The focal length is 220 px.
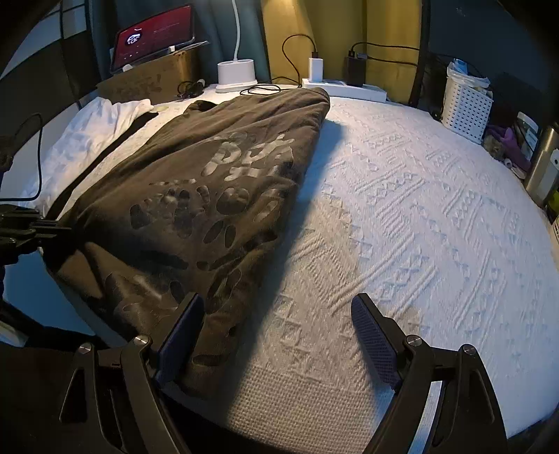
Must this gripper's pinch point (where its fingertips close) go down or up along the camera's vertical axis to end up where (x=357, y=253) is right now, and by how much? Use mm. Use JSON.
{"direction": "up", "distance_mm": 27}

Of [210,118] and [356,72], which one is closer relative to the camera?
[210,118]

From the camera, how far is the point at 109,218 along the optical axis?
13.0 centimetres

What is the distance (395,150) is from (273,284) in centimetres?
22.5

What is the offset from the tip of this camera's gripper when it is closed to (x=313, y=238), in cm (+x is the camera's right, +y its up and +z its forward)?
(2.4, 3.7, 2.1)

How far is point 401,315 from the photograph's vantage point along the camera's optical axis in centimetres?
10.9

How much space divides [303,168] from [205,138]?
11.9 cm

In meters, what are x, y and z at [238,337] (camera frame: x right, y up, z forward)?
(-0.021, -0.052, 0.105)

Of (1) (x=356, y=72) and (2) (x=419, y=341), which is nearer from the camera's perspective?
(2) (x=419, y=341)

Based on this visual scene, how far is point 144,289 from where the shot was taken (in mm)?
110

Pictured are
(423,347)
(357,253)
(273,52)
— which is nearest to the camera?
(423,347)

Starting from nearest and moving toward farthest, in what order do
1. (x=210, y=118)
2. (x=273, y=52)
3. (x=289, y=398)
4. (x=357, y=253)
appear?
(x=289, y=398)
(x=357, y=253)
(x=210, y=118)
(x=273, y=52)

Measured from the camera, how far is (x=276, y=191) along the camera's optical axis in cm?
15.4

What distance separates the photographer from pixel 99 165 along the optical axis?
250mm

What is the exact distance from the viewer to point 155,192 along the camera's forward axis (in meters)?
0.149

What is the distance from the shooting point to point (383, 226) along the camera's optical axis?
0.498ft

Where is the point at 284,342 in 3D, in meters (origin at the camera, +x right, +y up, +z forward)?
(0.003, -0.056, 0.107)

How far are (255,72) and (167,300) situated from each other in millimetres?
568

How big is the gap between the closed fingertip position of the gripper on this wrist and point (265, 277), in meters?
0.016

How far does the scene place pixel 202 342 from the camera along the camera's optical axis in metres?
0.095

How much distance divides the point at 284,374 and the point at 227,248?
80 millimetres

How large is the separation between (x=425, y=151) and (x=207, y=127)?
11.35 inches

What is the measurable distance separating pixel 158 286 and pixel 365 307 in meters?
0.118

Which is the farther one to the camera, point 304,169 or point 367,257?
point 304,169

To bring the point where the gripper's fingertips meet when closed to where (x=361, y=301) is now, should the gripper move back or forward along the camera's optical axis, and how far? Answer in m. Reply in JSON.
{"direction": "back", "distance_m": 0.027}

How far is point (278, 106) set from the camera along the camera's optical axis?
0.235m

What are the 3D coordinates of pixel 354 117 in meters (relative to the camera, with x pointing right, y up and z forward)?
(0.122, 0.193, 0.292)
